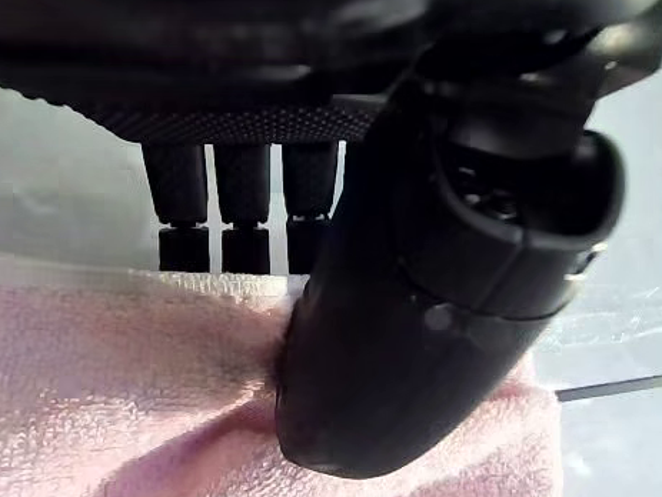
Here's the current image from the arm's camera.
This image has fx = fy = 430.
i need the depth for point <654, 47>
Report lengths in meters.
~0.052 m

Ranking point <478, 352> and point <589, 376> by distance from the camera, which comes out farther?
point <589, 376>

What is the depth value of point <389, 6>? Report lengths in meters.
~0.042 m

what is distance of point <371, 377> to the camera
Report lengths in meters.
~0.073 m

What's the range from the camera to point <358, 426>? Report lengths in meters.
~0.077 m

